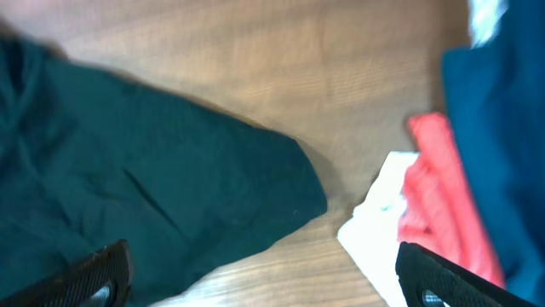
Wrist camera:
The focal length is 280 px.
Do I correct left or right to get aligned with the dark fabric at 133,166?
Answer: Left
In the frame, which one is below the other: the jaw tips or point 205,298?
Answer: Point 205,298
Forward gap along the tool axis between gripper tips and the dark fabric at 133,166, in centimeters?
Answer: 19.6 cm
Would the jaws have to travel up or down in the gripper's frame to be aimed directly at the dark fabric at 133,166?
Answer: Down
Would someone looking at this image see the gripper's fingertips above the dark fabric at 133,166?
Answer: No
